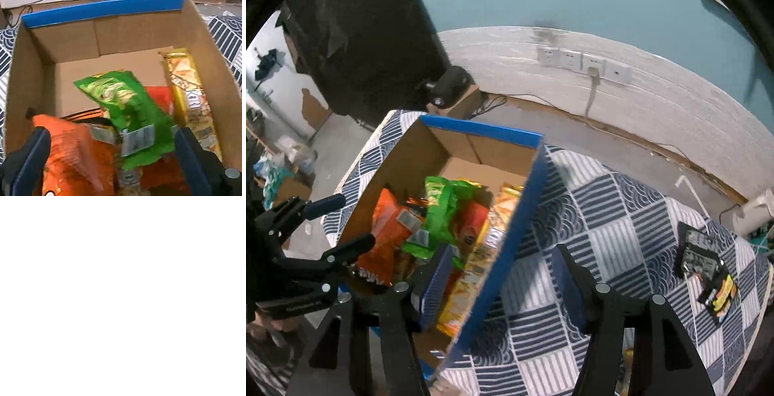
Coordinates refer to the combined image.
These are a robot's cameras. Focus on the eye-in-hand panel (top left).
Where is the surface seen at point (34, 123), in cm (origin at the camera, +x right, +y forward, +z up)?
(-8.3, 19.7, -2.6)

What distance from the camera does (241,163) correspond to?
0.197 metres

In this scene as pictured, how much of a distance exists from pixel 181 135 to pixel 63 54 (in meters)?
0.264

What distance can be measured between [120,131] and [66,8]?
0.538ft

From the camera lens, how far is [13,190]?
0.229 feet

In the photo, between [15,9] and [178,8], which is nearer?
[178,8]

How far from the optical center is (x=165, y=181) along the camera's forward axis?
0.231 m

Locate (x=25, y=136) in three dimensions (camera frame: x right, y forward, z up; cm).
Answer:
(-10.4, 21.8, -4.5)

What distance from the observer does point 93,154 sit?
7.19 inches

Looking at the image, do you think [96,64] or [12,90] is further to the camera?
[96,64]

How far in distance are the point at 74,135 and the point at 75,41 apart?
0.555ft

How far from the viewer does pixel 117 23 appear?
0.940 feet

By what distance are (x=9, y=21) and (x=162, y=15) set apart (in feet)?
2.797

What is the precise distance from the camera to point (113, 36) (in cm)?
31.1

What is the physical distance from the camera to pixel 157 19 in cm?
28.7

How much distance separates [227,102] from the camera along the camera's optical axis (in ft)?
0.703

